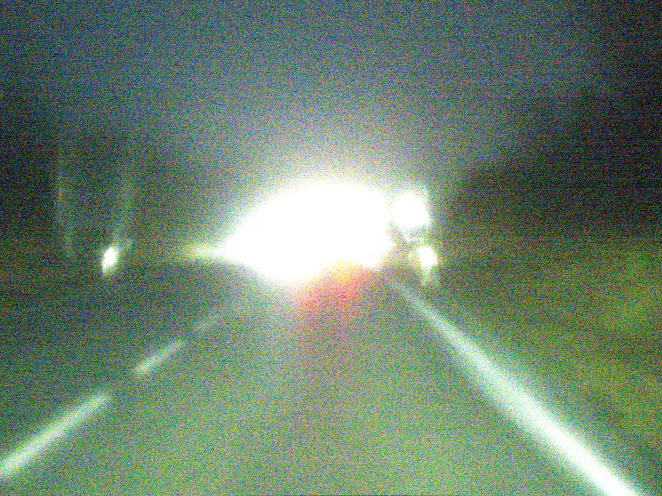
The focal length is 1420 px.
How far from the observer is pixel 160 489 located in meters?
8.21

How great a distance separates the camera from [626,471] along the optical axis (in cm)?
851

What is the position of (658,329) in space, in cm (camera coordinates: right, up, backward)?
(527, -130, -2279)

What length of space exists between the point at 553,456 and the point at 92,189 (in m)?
43.6

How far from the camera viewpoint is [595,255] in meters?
36.9

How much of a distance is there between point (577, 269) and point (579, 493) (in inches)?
1131

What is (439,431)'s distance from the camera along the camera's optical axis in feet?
34.7

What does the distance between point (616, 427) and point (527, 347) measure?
692 centimetres

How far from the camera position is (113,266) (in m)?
41.7

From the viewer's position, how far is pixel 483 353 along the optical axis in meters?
17.3

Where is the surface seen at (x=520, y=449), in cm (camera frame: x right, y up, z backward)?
(129, -137, -968)

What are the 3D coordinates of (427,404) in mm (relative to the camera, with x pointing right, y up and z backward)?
(806, -1308, -11876)

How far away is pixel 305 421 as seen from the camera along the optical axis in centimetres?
1112

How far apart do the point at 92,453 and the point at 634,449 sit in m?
3.80

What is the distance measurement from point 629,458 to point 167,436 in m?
3.24

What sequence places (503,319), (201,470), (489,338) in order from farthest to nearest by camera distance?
(503,319)
(489,338)
(201,470)

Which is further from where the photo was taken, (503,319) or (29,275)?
(29,275)

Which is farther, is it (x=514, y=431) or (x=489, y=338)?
(x=489, y=338)

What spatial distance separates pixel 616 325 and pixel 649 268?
4.92 meters

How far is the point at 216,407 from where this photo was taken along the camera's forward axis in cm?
1157

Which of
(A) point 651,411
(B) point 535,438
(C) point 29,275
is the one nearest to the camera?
(B) point 535,438

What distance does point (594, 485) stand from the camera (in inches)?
335

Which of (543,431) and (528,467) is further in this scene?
(543,431)
